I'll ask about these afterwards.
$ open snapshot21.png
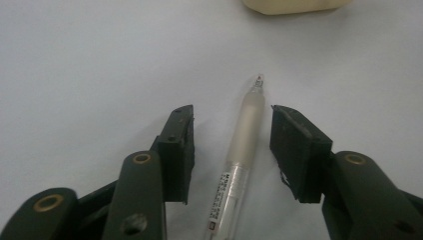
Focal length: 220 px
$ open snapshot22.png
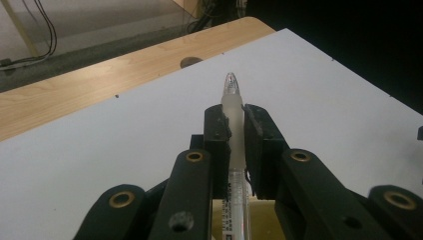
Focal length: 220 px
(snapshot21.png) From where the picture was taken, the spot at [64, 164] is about 10.6 cm away.
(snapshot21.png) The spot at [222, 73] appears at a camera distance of 13.0 cm.
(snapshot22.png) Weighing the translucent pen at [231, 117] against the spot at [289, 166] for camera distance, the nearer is the spot at [289, 166].
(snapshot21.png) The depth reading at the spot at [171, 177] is 7.2 cm.
